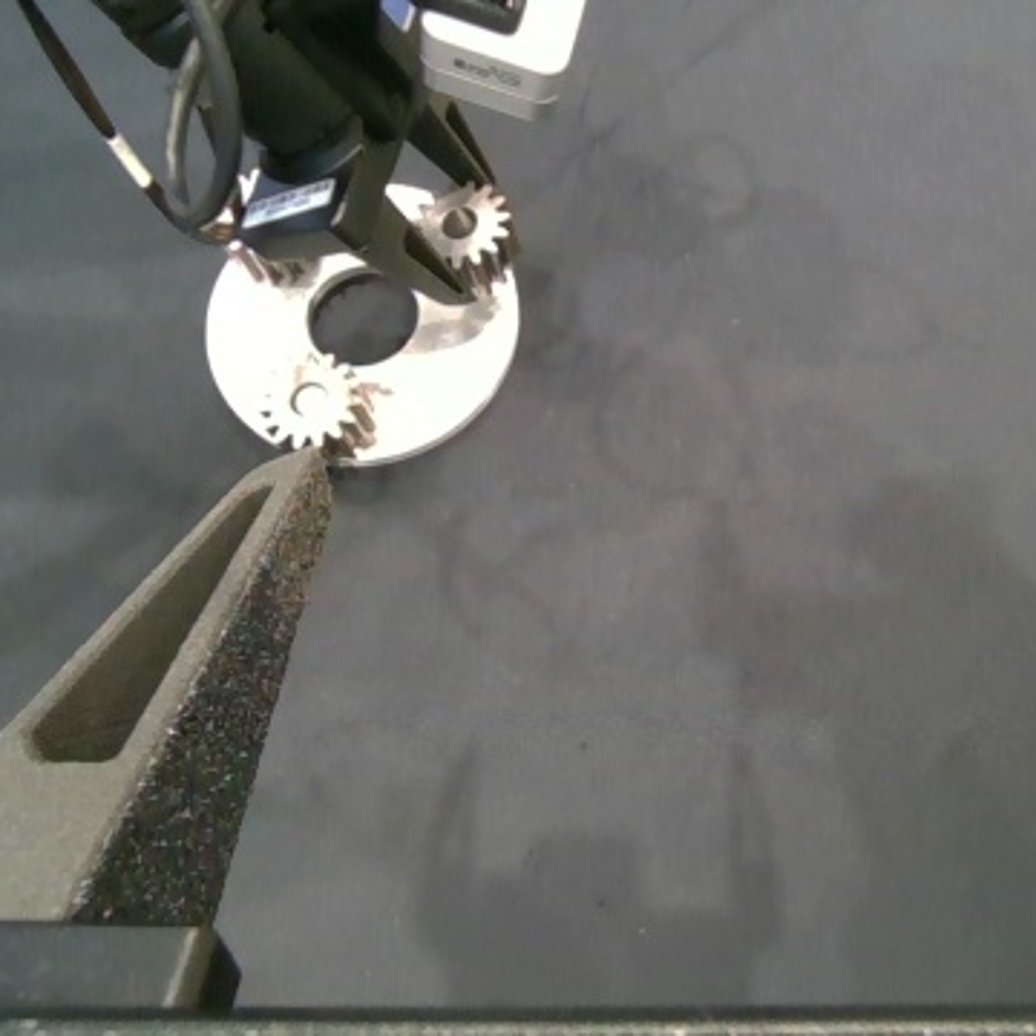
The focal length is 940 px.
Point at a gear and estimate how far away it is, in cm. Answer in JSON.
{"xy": [464, 225], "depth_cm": 39.1}
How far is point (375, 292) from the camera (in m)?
0.425
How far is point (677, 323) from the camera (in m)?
0.420
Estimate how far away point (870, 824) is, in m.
0.356
